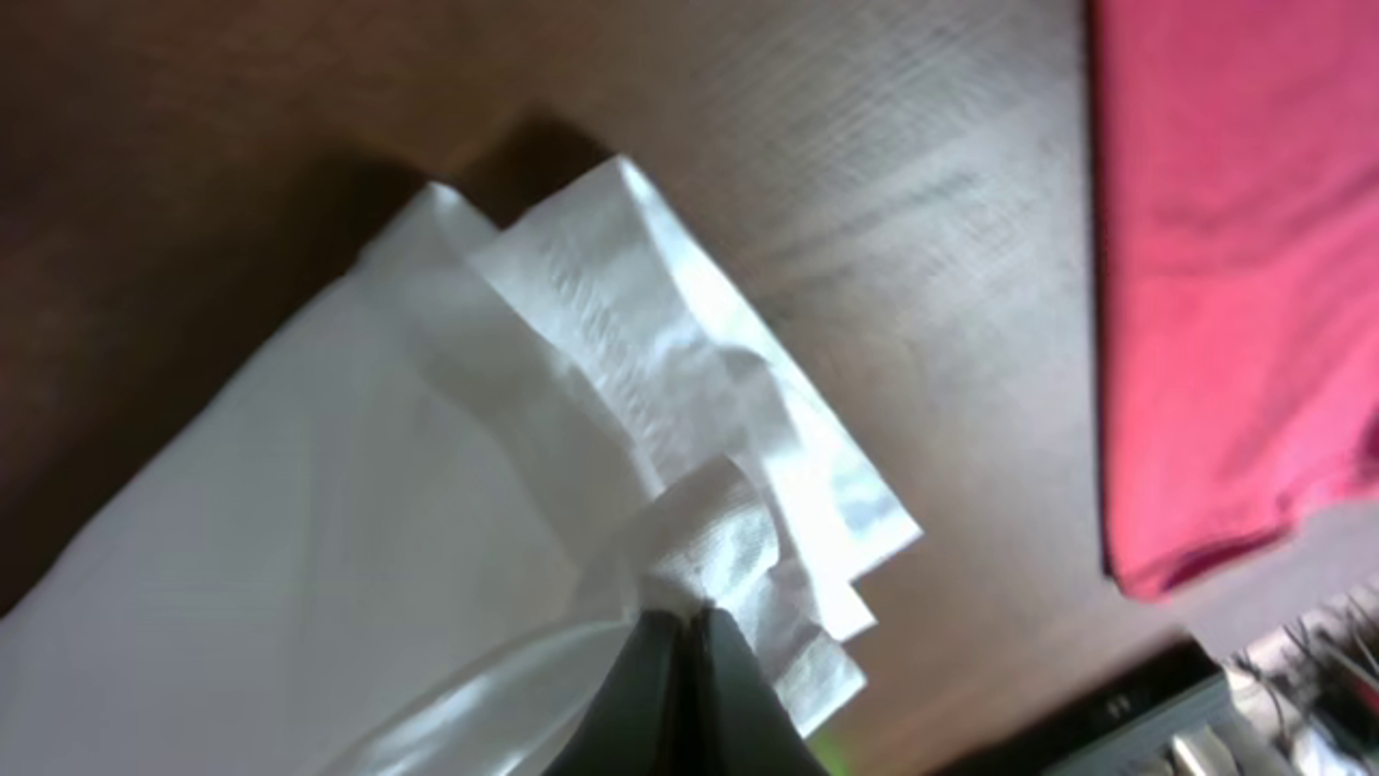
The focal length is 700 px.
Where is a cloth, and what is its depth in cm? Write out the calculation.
Location: (524, 449)
Opposite edges: (81, 535), (840, 428)
Apparent size = √((840 - 81)² + (535 - 428)²) = 767 px
Physical size ≈ 17.5 cm
Depth = focal length · physical size / apparent size = 700 · 17.5 / 767 = 16.0 cm
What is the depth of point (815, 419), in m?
0.18
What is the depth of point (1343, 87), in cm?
16.1
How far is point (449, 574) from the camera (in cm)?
16.4
